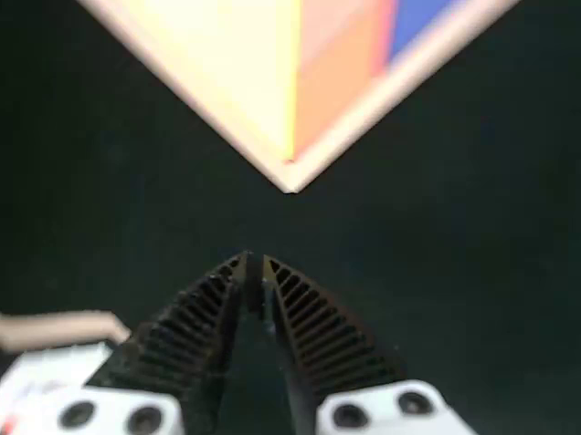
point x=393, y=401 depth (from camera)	3.0 in
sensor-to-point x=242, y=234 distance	8.2 in
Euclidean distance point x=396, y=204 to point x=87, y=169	5.8 in
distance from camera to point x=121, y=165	7.5 in
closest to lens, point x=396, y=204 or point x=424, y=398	point x=424, y=398
